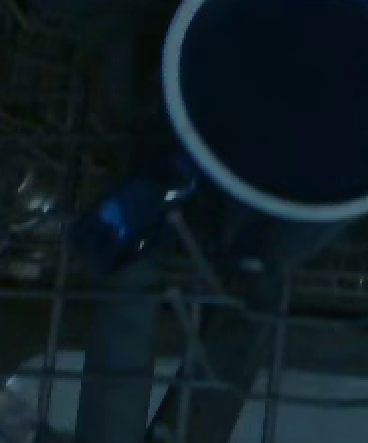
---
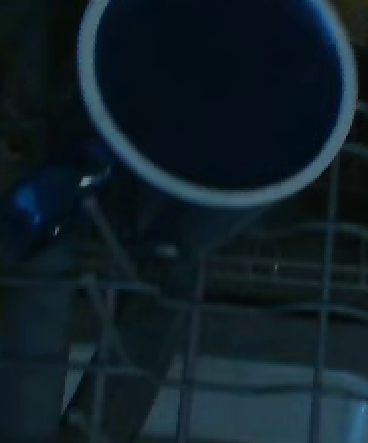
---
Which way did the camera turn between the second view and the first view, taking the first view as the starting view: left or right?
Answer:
Right
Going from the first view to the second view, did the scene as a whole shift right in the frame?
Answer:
No
